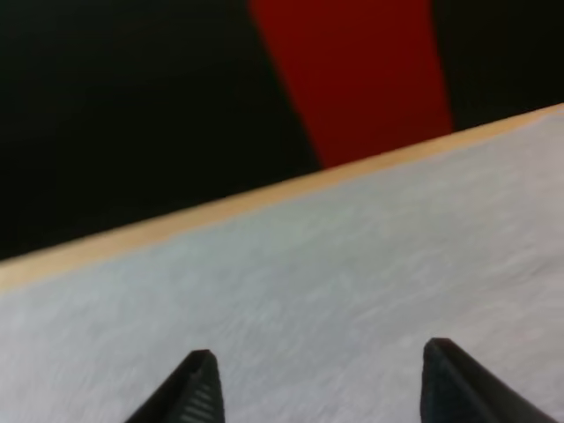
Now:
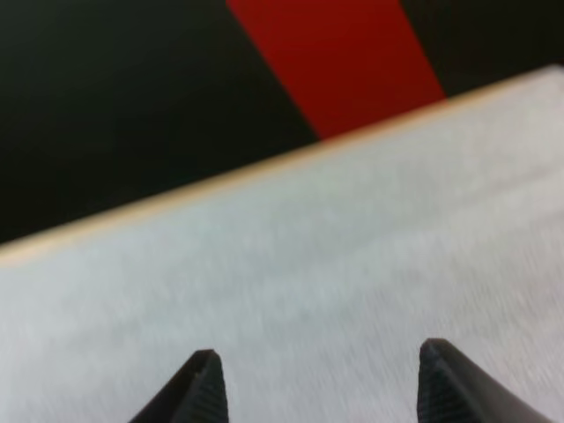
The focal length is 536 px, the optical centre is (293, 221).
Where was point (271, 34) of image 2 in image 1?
[270, 20]
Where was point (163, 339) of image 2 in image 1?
out of view
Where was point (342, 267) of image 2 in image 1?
[371, 364]
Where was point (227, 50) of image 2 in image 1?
[217, 33]
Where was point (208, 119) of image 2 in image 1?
[184, 110]
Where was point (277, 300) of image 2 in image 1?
[294, 409]
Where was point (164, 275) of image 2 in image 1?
[145, 349]
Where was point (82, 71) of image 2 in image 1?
[35, 42]
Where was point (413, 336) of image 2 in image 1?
out of view
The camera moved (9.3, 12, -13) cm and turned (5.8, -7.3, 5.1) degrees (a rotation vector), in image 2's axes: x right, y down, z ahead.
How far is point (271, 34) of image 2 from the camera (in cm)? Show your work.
Same point in image 1: (270, 20)
Lens distortion: small
With the camera's turn undone = (270, 20) rotated by (-5.8, 7.3, -5.1) degrees = (323, 79)
Parallax in x = 323 - 271 = 52 px
Pixels from centre = 323 - 293 = 30 px
Depth = (focal length · move right - pixels from centre · move ahead) / parallax = (536 · 9.3 - 30 · (-13)) / 52 = (4984.8 - (-390)) / 52 = 5374.8 / 52 = 103.4 cm
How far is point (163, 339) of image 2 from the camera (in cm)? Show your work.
Same point in image 1: out of view, so can't triangulate
Depth ≈ 55.8 cm
